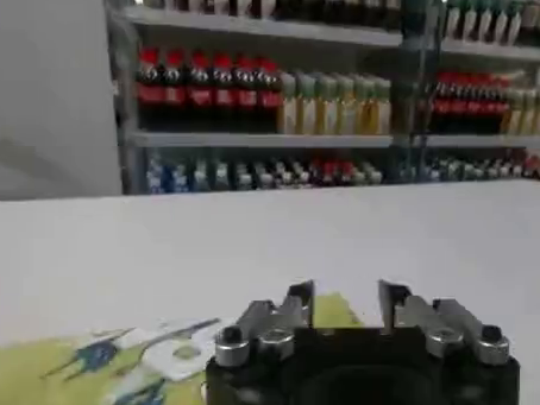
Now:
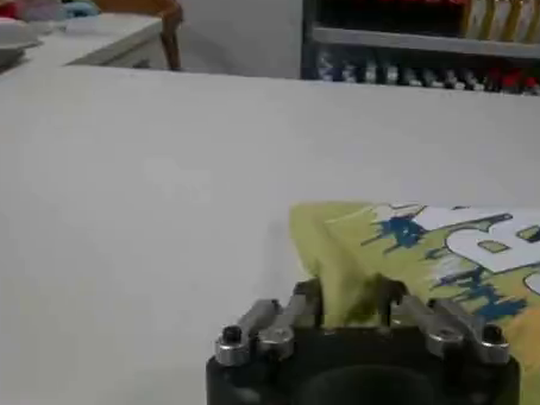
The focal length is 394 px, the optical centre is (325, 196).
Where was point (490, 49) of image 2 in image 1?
[306, 142]
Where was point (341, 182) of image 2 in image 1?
[67, 312]
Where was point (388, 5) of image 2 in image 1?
[207, 110]
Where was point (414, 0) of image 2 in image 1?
[231, 105]
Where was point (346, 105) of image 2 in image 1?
[115, 221]
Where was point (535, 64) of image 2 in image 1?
[352, 150]
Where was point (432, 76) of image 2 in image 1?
[262, 167]
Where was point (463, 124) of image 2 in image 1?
[230, 226]
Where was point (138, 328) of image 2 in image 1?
out of view
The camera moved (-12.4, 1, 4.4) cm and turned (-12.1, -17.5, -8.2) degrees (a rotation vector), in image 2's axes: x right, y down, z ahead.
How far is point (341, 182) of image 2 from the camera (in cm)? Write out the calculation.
In image 1: (67, 312)
Lens distortion: small
Corrected for the turn = (67, 312) rotated by (12.1, 17.5, 8.2) degrees = (213, 192)
Shift in x = 213 - 341 = -128 px
Pixels from centre = 213 - 325 = -112 px
Depth = (focal length * move right - pixels from centre * move ahead) / shift = (394 * (-12.4) - (-112) * 4.4) / (-128) = (-4885.6 - (-492.8)) / (-128) = -4392.8 / (-128) = 34.3 cm
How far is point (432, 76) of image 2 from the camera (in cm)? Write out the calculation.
In image 1: (262, 167)
Lens distortion: small
Corrected for the turn = (262, 167) rotated by (12.1, 17.5, 8.2) degrees = (394, 80)
Shift in x = 394 - 432 = -38 px
Pixels from centre = 394 - 325 = 69 px
Depth = (focal length * move right - pixels from centre * move ahead) / shift = (394 * (-12.4) - 69 * 4.4) / (-38) = (-4885.6 - 303.6) / (-38) = -5189.2 / (-38) = 136.6 cm
